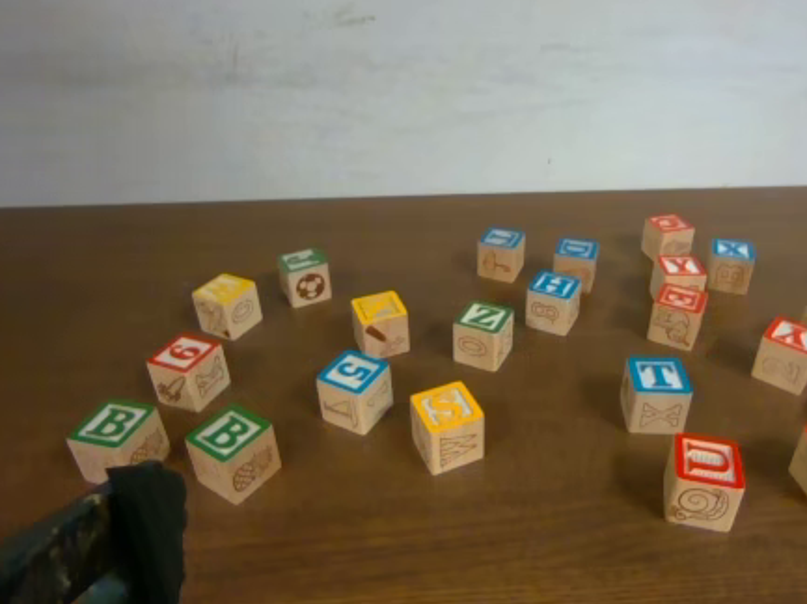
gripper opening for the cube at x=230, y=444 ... 0.045 m
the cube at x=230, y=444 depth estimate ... 0.289 m
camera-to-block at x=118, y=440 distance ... 0.289 m
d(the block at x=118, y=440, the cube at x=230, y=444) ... 0.054 m
